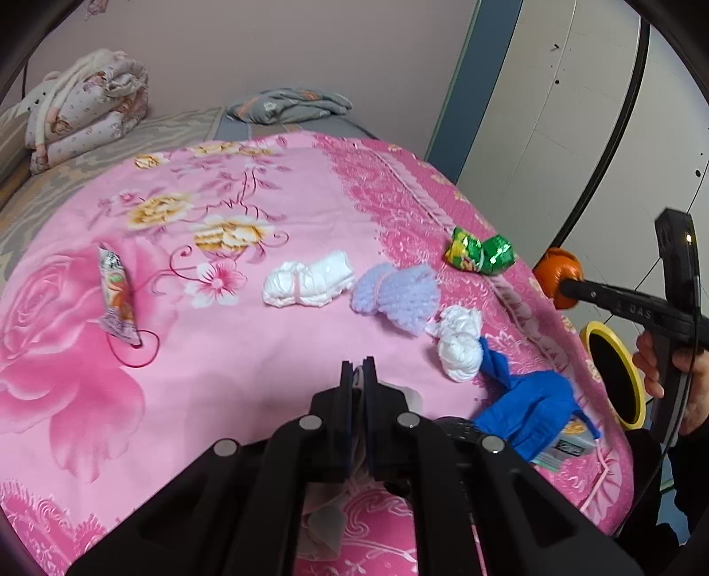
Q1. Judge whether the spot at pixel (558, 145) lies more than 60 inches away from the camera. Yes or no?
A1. no

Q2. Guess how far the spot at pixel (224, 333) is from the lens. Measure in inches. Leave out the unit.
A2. 8.4

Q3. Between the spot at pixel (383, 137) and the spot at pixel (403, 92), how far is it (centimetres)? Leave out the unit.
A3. 33.6

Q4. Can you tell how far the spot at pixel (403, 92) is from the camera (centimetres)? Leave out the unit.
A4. 128.0

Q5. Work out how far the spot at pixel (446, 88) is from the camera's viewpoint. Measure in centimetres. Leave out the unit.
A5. 127.7

